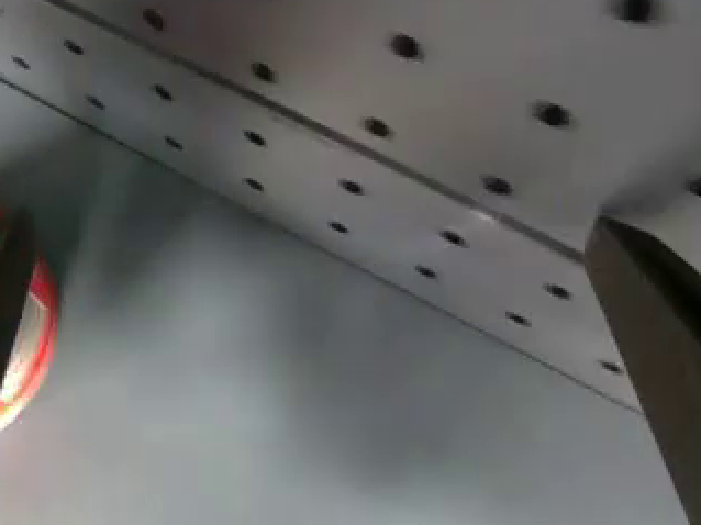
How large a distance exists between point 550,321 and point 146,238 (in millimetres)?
118

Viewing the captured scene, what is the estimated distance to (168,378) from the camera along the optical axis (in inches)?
8.11

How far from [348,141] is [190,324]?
3.13 inches

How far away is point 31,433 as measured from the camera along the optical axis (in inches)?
7.72

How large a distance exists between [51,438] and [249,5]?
0.430 ft

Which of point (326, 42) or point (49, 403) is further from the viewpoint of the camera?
point (49, 403)

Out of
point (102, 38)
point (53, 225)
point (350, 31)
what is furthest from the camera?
point (53, 225)

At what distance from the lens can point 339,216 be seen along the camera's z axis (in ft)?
0.660

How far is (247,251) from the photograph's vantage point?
221mm

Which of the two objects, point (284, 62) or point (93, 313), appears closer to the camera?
point (284, 62)

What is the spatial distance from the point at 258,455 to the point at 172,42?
113mm

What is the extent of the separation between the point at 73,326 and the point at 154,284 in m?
0.027

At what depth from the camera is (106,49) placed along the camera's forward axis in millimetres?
176

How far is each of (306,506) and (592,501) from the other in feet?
0.262

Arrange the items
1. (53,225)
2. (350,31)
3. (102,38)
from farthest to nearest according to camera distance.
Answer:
(53,225) > (102,38) > (350,31)

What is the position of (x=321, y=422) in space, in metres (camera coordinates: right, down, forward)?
(-0.009, 0.045, 0.208)

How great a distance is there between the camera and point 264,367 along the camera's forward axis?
0.692 ft

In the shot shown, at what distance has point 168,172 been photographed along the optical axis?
0.223 m

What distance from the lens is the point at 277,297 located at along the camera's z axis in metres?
0.218

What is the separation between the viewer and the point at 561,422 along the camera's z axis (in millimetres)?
219

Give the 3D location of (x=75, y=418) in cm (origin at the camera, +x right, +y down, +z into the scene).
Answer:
(-7.8, 4.4, 19.9)

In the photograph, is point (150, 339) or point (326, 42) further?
point (150, 339)

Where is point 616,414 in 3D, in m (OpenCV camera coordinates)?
(0.076, 0.044, 0.223)
